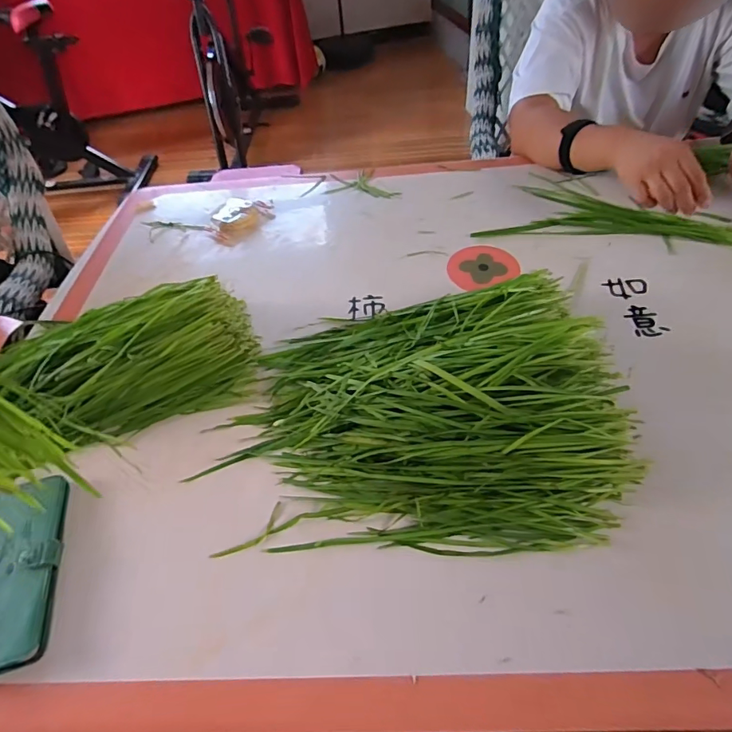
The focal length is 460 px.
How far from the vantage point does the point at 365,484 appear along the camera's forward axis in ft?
1.413

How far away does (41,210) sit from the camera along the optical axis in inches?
38.57

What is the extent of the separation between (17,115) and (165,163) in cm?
68.2

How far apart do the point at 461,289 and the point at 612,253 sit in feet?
0.685

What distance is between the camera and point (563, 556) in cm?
37.9

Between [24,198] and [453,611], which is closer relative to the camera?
[453,611]

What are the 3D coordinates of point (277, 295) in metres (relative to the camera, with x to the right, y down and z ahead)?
(-0.119, -0.095, 0.620)

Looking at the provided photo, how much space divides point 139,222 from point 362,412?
1.823 feet

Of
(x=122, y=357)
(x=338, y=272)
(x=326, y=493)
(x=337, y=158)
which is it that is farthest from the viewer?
(x=337, y=158)

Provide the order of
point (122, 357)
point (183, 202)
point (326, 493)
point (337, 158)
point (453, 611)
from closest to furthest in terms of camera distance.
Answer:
1. point (453, 611)
2. point (326, 493)
3. point (122, 357)
4. point (183, 202)
5. point (337, 158)

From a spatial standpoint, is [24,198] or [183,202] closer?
[183,202]

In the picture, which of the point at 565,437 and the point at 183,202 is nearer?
the point at 565,437

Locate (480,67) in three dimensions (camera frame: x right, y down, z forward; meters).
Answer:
(0.288, -0.751, 1.156)

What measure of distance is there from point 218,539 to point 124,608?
9.0 cm

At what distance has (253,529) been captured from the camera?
0.422 meters

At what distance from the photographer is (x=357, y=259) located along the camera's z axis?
0.657 meters

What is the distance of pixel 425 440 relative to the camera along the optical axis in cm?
42.2

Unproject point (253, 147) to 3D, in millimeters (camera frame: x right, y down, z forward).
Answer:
(-632, -1227, 2577)

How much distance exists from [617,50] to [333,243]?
635 millimetres

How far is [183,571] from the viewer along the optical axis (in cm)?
40.8

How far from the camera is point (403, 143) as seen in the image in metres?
2.448

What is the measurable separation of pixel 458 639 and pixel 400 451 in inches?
6.13

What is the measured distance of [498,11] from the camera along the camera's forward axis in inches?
43.49
